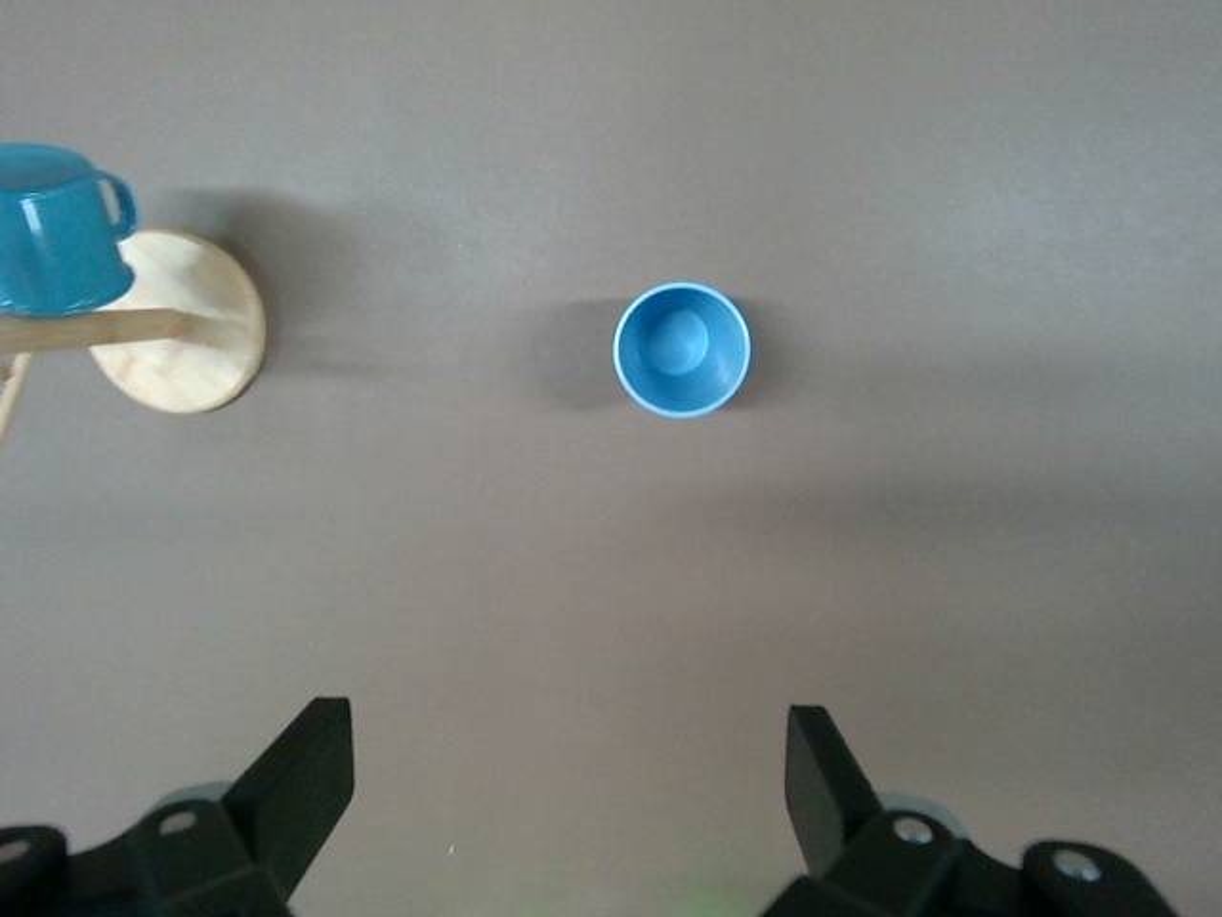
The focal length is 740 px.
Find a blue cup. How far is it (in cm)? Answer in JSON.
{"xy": [62, 266], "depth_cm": 39.6}
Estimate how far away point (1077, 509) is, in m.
0.553
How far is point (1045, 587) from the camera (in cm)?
56.8
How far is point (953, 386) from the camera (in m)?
0.535
